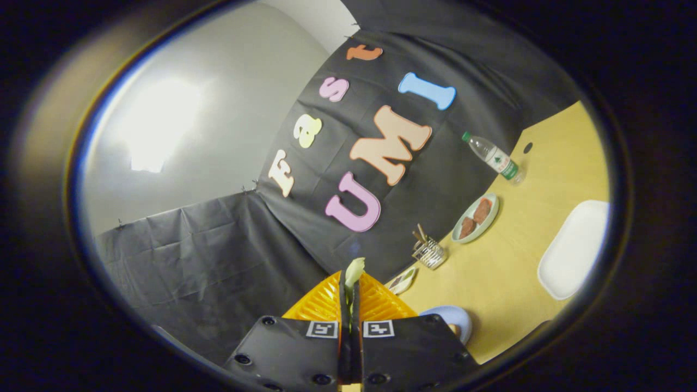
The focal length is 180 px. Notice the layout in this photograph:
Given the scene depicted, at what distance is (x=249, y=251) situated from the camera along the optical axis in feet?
3.124

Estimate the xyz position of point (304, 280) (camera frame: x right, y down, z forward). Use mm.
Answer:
(-297, 532, 952)

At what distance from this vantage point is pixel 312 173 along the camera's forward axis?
1096 millimetres

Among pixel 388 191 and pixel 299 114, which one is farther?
pixel 299 114

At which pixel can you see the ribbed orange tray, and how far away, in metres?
(326,302), 0.093 metres

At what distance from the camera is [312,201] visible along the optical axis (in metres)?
1.127

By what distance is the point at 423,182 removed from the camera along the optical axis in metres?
0.797

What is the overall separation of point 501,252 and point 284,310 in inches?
38.81

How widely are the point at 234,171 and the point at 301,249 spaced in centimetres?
109.8

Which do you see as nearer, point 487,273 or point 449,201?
point 487,273

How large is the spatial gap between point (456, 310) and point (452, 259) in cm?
27.9

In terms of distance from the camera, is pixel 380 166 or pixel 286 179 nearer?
pixel 380 166

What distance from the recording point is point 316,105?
1.023m

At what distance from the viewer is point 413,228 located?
0.854 m

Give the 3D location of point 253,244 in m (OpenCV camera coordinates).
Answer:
(-0.654, 0.310, 1.010)

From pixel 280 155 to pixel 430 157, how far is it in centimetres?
103.6

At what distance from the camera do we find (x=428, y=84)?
2.198 ft

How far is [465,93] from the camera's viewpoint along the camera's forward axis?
1.902 ft
